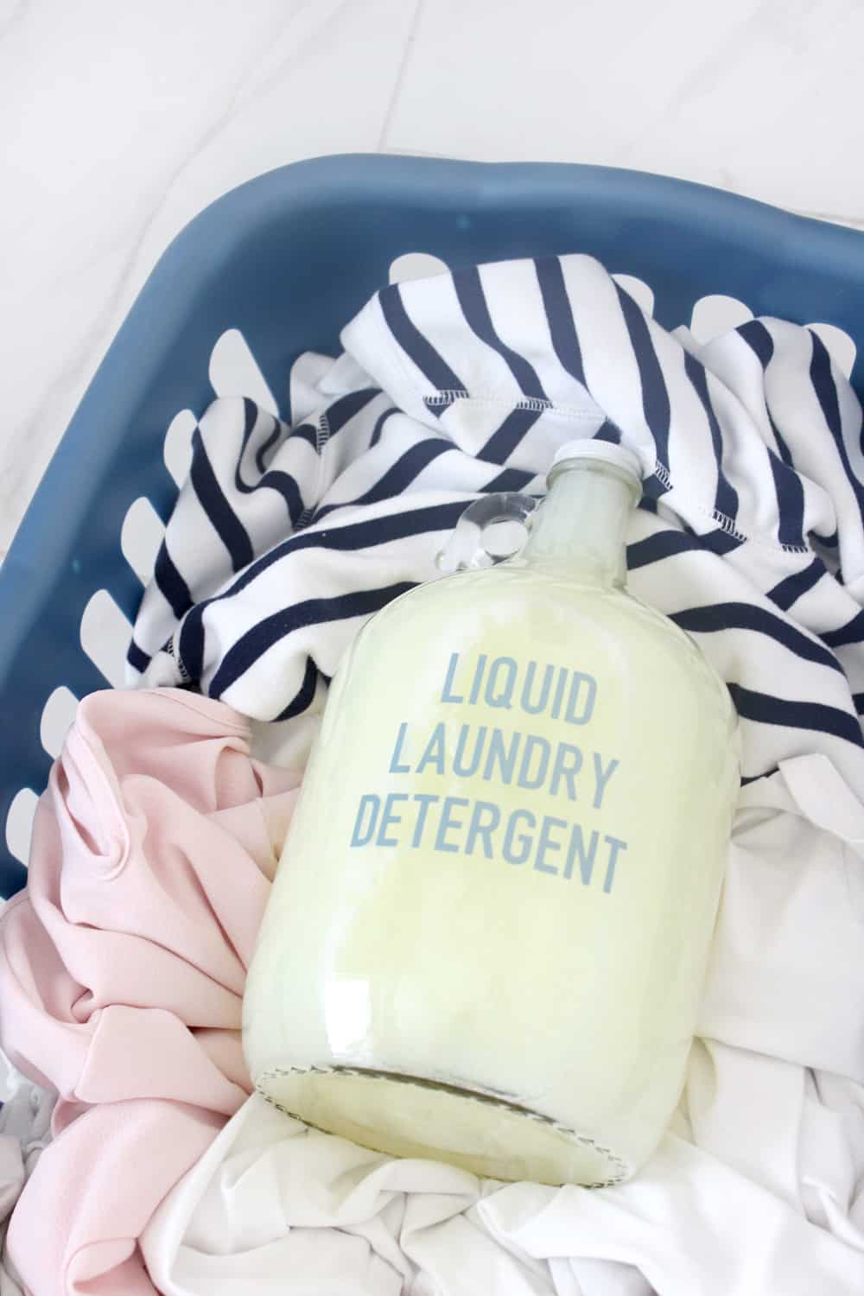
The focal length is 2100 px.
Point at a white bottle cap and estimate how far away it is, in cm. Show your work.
Pixel: (599, 453)
Edge pixels: (557, 448), (638, 461)
Size in the image = √((638 - 557)² + (461 - 448)²) = 82 px
Physical size ≈ 3.6 cm
Distance from the camera = focal length · physical size / size in the image = 2100 · 3.6 / 82 = 92.2 cm
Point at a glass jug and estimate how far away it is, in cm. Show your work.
Pixel: (503, 866)
Edge pixels: (435, 1156), (596, 441)
Size in the image = √((596 - 435)² + (1156 - 441)²) = 733 px
Physical size ≈ 29.4 cm
Distance from the camera = focal length · physical size / size in the image = 2100 · 29.4 / 733 = 84.2 cm
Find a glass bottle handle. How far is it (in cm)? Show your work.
Pixel: (487, 533)
Edge pixels: (439, 570), (532, 497)
Size in the image = √((532 - 439)² + (570 - 497)²) = 118 px
Physical size ≈ 5.4 cm
Distance from the camera = focal length · physical size / size in the image = 2100 · 5.4 / 118 = 96.1 cm
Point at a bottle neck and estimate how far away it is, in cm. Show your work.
Pixel: (584, 523)
Edge pixels: (570, 575), (601, 461)
Size in the image = √((601 - 570)² + (575 - 461)²) = 118 px
Physical size ≈ 5.1 cm
Distance from the camera = focal length · physical size / size in the image = 2100 · 5.1 / 118 = 90.8 cm
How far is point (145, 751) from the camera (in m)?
0.971
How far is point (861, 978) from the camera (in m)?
0.904
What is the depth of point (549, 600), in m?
0.862
